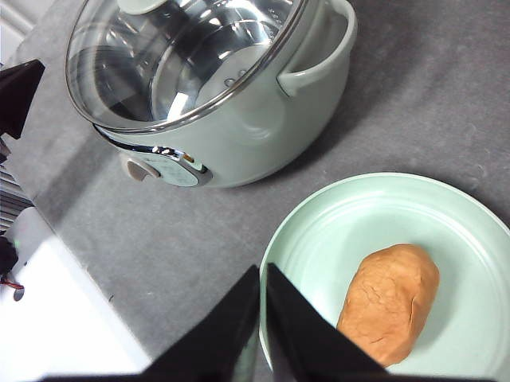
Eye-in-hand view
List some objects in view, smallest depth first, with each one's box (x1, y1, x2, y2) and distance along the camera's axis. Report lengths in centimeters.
orange bread roll: [337, 244, 439, 367], 23.8 cm
light green plate: [260, 173, 510, 382], 31.9 cm
glass pot lid: [65, 0, 308, 133], 41.8 cm

